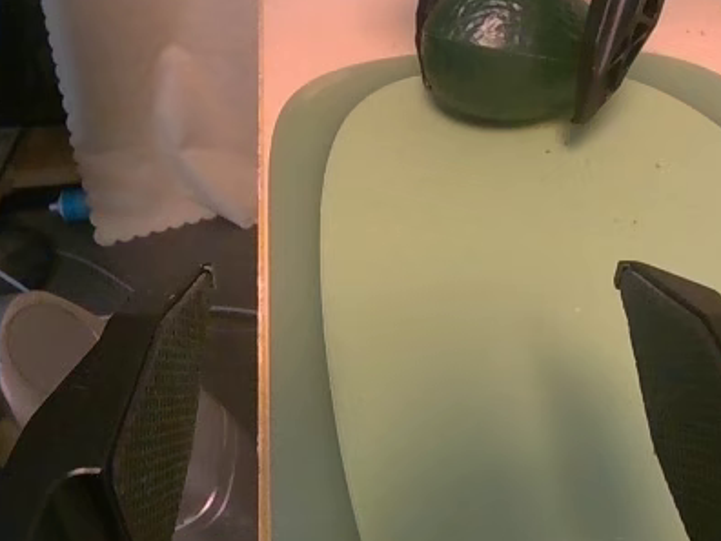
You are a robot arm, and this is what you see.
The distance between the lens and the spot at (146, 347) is 0.10 m.
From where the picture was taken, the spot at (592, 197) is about 0.26 m away.
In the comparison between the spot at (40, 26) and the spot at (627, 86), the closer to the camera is the spot at (627, 86).
